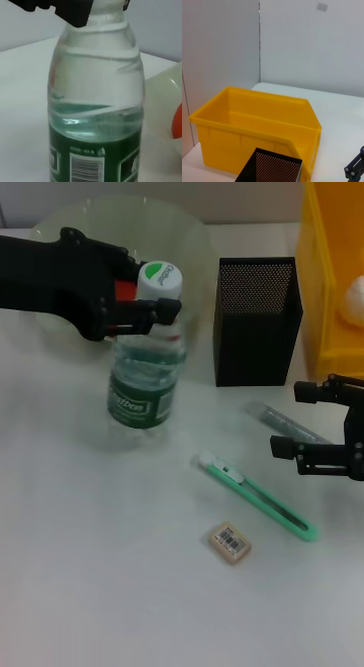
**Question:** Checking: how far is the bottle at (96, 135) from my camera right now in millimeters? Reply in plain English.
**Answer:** The image puts the bottle at (96, 135) at a depth of 296 mm.

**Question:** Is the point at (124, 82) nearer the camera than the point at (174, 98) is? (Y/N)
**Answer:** Y

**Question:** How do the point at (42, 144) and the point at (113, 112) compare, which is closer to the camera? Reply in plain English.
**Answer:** The nearer to the camera, of the point at (42, 144) and the point at (113, 112), is the point at (113, 112).

